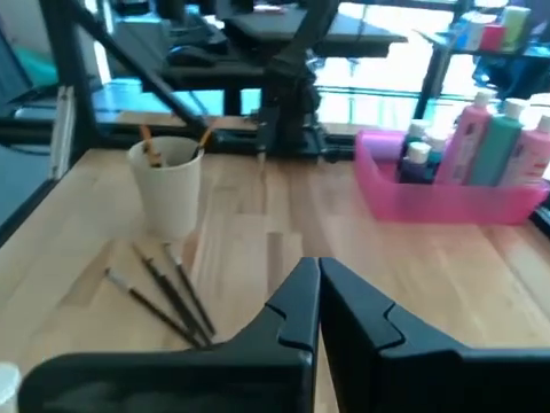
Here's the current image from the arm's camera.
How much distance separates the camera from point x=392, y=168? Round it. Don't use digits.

Sixty-six centimetres

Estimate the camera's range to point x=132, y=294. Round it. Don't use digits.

Forty centimetres

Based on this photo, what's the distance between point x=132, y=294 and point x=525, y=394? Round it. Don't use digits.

Forty-one centimetres

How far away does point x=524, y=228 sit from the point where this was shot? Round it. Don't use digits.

Fifty-four centimetres

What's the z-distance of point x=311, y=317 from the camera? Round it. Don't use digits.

Seven centimetres

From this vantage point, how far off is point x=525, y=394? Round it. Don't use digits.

Four centimetres

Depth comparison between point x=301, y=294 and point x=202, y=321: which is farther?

Point x=202, y=321

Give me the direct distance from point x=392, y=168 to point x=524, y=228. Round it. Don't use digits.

Twenty-three centimetres

